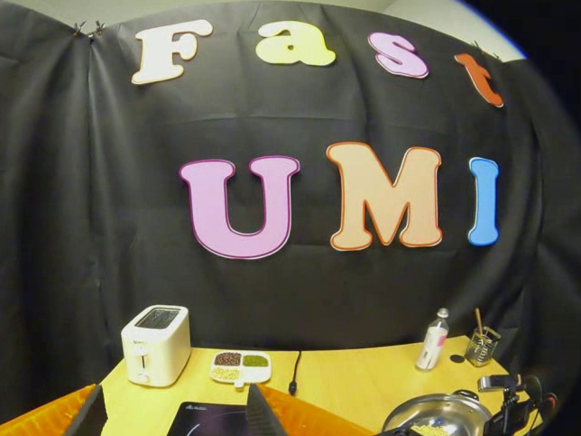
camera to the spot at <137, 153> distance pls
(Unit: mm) ~744 millimetres
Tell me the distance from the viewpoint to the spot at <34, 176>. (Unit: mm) ~506 millimetres
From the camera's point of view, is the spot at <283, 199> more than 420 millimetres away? yes
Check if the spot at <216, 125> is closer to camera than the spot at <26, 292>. no
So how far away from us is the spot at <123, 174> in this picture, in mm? ~742 millimetres
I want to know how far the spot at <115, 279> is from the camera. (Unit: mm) ~730 millimetres
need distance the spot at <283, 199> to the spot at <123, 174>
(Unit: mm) ~474 millimetres
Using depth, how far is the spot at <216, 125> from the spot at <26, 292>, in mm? ~712 millimetres
